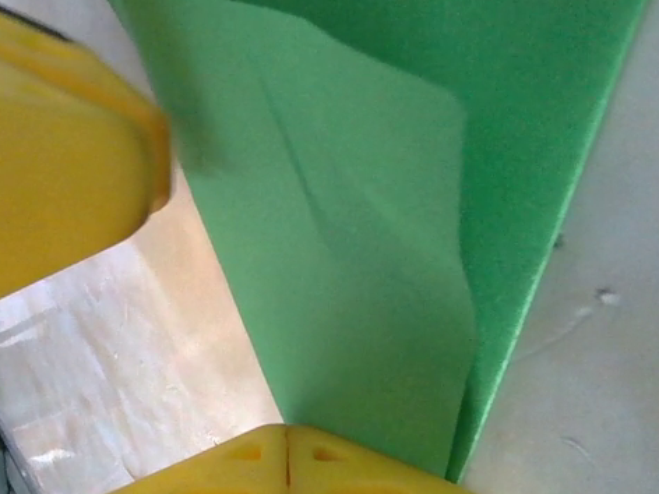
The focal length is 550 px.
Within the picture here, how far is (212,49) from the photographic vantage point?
0.300ft

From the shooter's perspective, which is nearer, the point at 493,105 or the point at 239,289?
the point at 493,105

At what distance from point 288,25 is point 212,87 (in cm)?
2.1

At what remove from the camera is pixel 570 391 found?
0.200 ft

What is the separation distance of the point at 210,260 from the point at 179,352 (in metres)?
0.03

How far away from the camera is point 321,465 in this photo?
0.248ft

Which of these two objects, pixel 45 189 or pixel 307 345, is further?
pixel 307 345

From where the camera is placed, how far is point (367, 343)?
8.0 centimetres

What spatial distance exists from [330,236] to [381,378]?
2.2 cm

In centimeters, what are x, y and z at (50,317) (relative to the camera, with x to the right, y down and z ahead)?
(-10.0, 2.5, 18.9)

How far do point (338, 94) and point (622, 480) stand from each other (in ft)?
0.18

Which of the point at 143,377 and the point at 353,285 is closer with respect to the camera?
the point at 353,285

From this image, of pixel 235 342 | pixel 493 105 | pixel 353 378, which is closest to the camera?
pixel 493 105

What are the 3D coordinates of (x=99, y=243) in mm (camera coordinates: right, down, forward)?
(-31, 0, 73)

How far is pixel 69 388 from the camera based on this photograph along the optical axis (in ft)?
0.62

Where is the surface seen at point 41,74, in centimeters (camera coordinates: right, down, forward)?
(-4.1, -2.4, 7.4)

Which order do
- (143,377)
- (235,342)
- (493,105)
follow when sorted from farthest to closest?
(143,377) → (235,342) → (493,105)

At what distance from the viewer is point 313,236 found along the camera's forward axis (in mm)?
83

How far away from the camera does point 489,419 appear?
2.70 inches

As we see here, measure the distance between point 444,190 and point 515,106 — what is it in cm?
1.2

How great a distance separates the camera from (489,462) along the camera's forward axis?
0.07m

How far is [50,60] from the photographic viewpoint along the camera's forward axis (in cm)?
7.9
